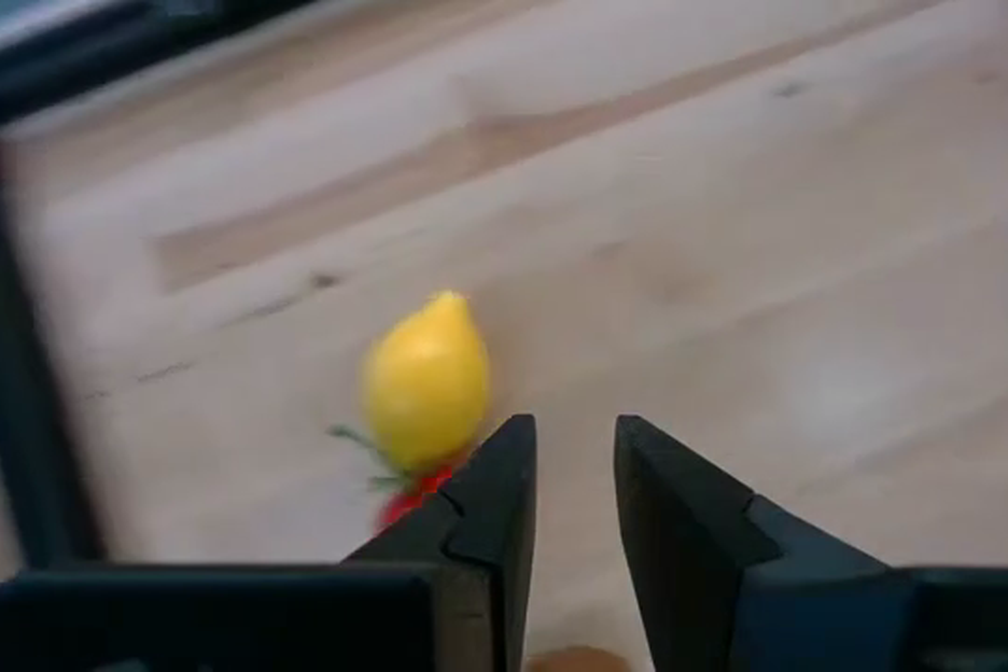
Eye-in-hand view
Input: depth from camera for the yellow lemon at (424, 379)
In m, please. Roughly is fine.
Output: 0.20 metres
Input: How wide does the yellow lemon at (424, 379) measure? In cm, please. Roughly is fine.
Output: 4 centimetres
